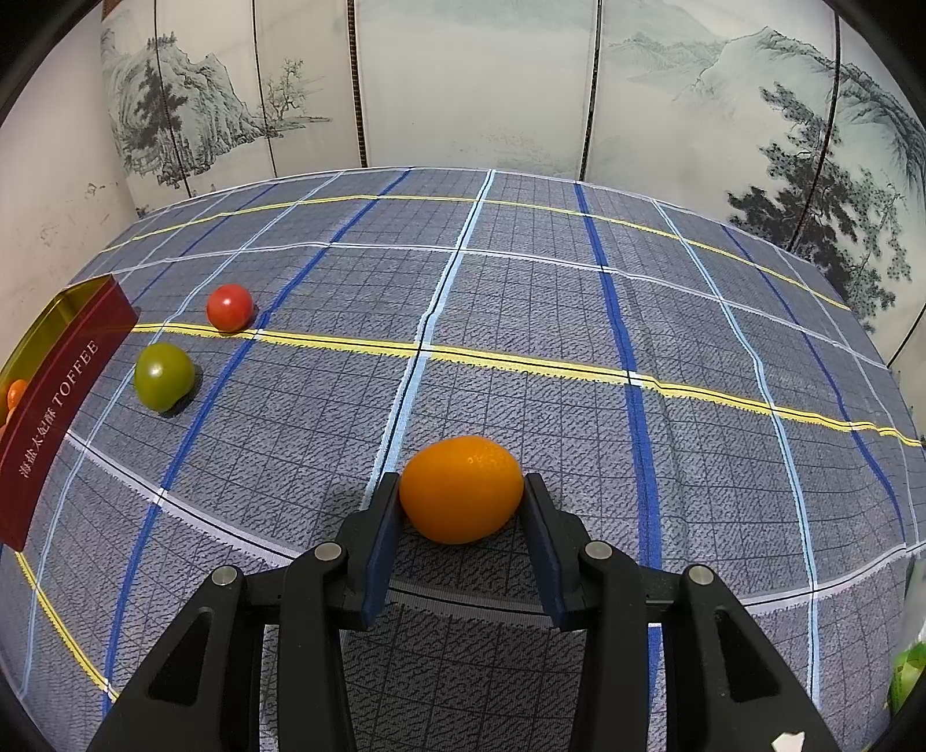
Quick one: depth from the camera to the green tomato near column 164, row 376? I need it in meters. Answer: 0.133m
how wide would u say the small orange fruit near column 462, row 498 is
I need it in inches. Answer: 1.5in
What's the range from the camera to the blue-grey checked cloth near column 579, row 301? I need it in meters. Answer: 0.202m
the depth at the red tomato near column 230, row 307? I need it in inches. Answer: 6.8in
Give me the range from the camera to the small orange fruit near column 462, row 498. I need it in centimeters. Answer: 9.8cm
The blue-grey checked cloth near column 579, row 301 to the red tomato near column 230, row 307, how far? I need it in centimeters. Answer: 20.8cm
